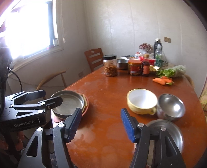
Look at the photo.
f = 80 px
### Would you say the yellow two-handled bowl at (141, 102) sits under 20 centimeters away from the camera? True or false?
False

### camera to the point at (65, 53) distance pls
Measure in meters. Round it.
1.05 meters

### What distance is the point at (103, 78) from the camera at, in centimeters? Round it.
54 centimeters

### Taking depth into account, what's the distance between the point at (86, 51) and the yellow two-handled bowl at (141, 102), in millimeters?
1130 millimeters

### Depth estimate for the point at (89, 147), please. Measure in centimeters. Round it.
17 centimeters

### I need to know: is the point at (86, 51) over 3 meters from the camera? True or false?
False

